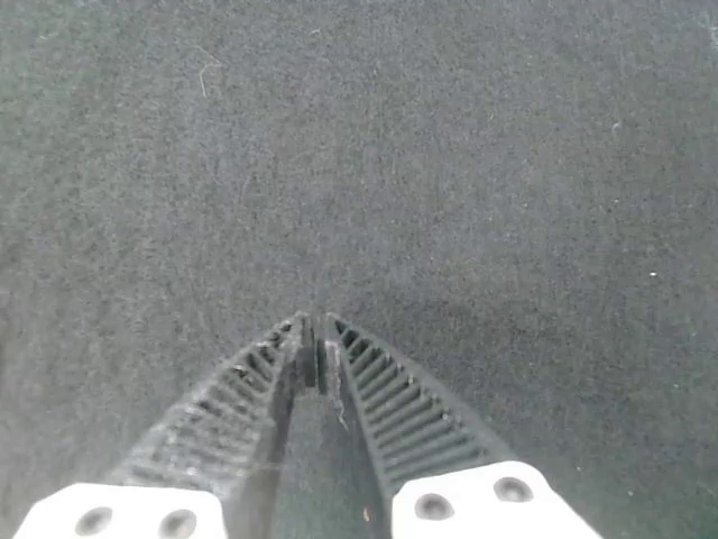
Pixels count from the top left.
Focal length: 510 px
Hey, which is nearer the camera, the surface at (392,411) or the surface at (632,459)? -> surface at (392,411)
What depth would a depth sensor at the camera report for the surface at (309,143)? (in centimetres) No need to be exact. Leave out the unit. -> 15
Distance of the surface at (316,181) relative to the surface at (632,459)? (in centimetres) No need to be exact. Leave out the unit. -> 12
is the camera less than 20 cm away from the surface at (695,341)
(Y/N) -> Y.
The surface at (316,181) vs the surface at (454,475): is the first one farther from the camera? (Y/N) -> Y.
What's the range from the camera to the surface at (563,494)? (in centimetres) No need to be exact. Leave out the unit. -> 14
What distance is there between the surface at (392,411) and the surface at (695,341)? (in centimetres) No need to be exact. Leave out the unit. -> 10
